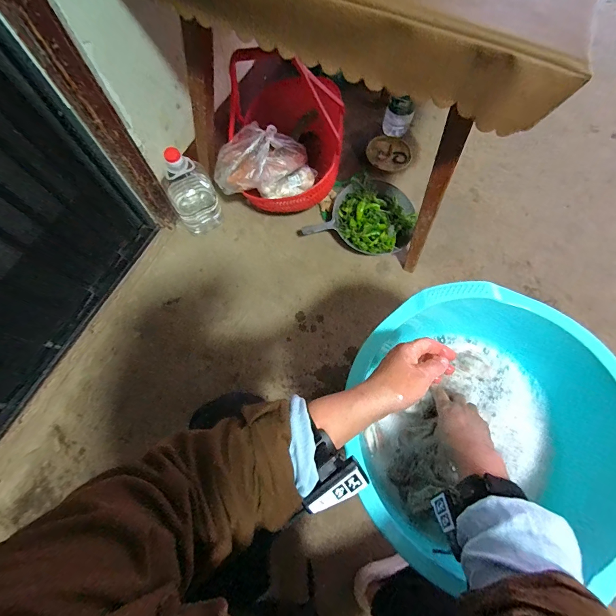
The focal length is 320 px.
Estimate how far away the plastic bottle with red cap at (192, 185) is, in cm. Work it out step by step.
Opposite edges: (168, 147), (210, 230)
Actual size ≈ 24.8 cm
Size in pixels = √((210 − 168)² + (230 − 147)²) = 93 px
Depth = focal length × actual size ÷ size in pixels = 320 × 24.8 ÷ 93 = 85.3 cm
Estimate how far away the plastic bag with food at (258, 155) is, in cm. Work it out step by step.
Opposite edges: (214, 170), (316, 171)
Actual size ≈ 26.8 cm
Size in pixels = √((316 − 214)² + (171 − 170)²) = 102 px
Depth = focal length × actual size ÷ size in pixels = 320 × 26.8 ÷ 102 = 84.1 cm
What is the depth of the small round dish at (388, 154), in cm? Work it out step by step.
Opposite edges: (365, 154), (411, 154)
Actual size ≈ 15.0 cm
Size in pixels = 411 − 365 = 46 px
Depth = focal length × actual size ÷ size in pixels = 320 × 15.0 ÷ 46 = 104.3 cm
